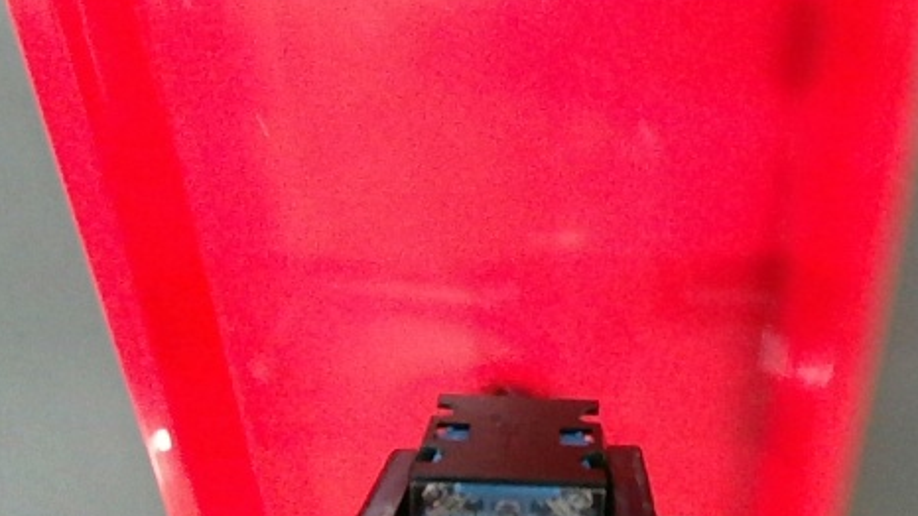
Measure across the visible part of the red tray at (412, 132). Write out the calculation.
Actual span ≈ 26.7 cm
Edges: (77, 222), (900, 217)
Span in pixels = √((900 - 77)² + (222 - 217)²) = 823 px
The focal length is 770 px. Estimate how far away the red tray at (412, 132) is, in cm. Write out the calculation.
Distance from the camera = focal length × actual span / span in pixels = 770 × 26.7 / 823 = 25.0 cm
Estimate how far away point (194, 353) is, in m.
0.290
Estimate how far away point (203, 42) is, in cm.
24.8
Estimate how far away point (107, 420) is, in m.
0.321
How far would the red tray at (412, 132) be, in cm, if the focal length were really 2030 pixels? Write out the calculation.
Distance from the camera = focal length × actual span / span in pixels = 2030 × 26.7 / 823 = 65.9 cm
